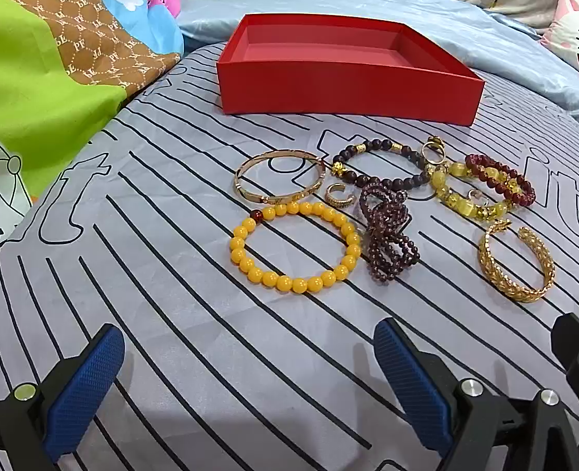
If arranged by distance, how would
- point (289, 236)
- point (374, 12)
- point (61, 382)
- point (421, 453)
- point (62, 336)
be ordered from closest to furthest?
point (61, 382) → point (421, 453) → point (62, 336) → point (289, 236) → point (374, 12)

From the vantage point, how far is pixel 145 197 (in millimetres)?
187

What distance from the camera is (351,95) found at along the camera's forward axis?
0.807 feet

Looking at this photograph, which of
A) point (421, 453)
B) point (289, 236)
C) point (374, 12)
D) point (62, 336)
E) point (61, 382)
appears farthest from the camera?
point (374, 12)

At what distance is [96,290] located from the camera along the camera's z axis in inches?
5.60

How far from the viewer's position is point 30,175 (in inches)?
8.34

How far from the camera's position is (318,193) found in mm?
196

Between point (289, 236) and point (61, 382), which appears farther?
point (289, 236)

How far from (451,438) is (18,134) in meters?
0.32

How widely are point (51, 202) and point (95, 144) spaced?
7.4 centimetres

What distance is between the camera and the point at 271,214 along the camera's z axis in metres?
0.18

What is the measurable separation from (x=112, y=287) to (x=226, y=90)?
181mm

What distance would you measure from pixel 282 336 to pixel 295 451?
51 millimetres

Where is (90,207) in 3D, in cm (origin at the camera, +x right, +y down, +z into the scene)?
(-13.1, -1.9, 18.1)

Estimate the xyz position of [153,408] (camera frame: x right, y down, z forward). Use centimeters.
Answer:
(-5.3, 7.2, 10.8)

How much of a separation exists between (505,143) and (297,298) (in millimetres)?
264

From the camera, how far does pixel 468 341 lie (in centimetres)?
13.3

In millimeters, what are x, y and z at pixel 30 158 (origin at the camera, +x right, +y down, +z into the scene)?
(-224, -69, 205)

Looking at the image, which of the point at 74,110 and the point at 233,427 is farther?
the point at 74,110

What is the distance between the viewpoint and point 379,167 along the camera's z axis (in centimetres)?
21.4

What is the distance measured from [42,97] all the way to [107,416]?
11.16 inches

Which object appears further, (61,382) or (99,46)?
(99,46)

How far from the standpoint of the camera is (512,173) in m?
0.21
